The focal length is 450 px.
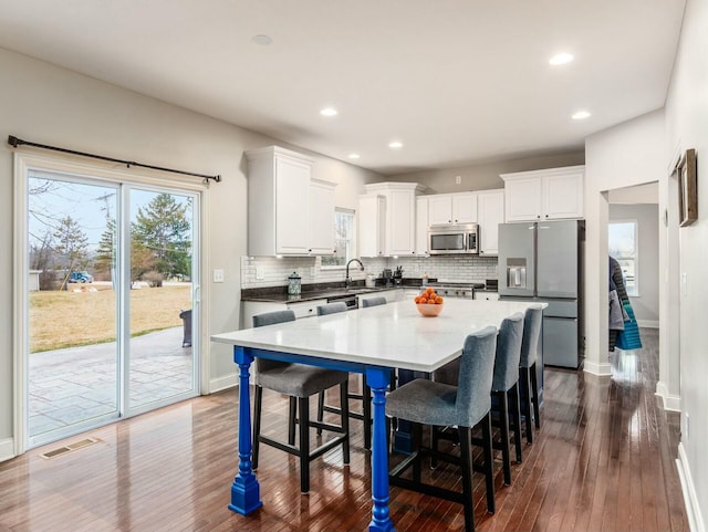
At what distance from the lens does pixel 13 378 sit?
3.06 metres

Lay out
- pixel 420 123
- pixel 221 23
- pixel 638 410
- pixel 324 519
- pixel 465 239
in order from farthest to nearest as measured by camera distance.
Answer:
1. pixel 465 239
2. pixel 420 123
3. pixel 638 410
4. pixel 221 23
5. pixel 324 519

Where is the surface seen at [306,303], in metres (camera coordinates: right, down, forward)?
(-0.52, 0.41, 4.90)

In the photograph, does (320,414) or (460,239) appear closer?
(320,414)

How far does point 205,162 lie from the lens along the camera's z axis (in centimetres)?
442

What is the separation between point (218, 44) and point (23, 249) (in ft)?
6.41

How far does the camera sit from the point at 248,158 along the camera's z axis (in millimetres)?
4902

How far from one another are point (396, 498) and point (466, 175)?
5507mm

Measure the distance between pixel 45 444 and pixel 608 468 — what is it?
12.6ft

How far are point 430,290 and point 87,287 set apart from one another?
274 centimetres

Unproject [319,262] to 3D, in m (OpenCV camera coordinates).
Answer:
(-0.48, -0.05, 6.10)

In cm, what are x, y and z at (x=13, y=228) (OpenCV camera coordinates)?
(-232, -26, 305)

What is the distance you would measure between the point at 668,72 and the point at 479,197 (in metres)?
3.16

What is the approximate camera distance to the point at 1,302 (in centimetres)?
300

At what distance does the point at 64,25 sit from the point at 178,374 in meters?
2.96

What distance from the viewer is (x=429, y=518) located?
224 centimetres

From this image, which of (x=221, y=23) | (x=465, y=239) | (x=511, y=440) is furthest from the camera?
(x=465, y=239)

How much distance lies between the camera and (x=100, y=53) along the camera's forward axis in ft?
10.1

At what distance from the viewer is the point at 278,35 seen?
9.52 ft

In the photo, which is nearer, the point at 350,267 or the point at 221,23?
the point at 221,23

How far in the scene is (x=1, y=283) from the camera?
3004 mm

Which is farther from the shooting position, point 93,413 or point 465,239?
point 465,239

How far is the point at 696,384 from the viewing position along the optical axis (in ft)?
7.09
